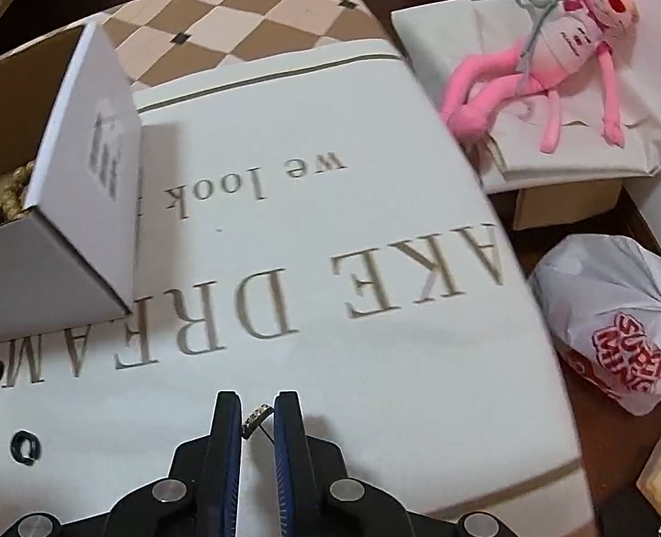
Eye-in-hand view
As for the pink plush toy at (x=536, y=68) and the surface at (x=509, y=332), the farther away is the pink plush toy at (x=536, y=68).
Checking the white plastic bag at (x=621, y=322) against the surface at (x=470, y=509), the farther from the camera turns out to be the white plastic bag at (x=621, y=322).
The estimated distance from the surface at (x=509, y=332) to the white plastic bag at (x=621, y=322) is 16.7in.
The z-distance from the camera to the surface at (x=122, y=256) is 6.1in.
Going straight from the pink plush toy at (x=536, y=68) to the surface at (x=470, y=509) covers 26.3in.
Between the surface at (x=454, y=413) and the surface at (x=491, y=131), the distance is 19.2in.
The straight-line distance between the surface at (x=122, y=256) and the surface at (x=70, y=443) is 3.0in.
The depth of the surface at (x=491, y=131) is 20.9in.
